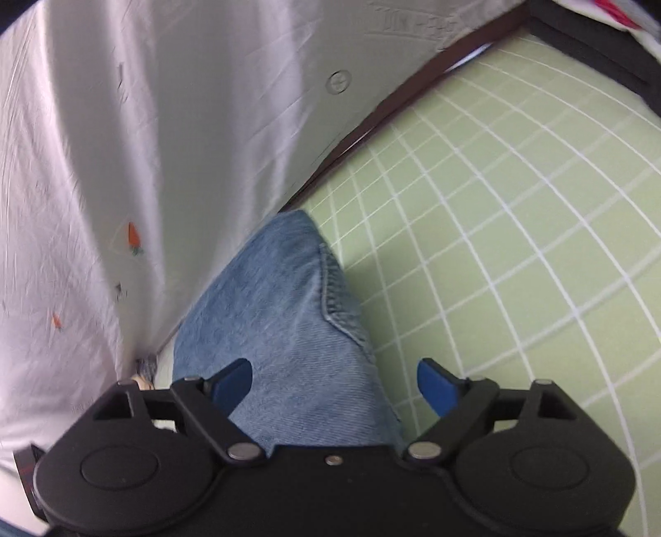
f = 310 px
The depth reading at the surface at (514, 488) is 3.9 centimetres.
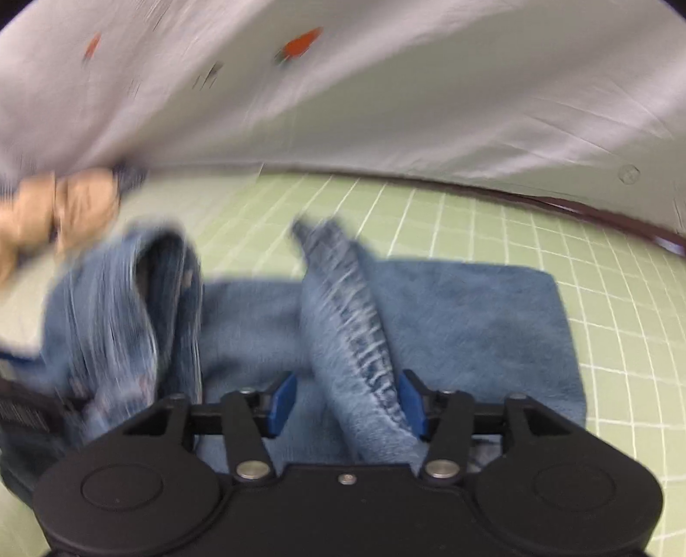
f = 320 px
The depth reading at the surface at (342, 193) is 39.3 centimetres.
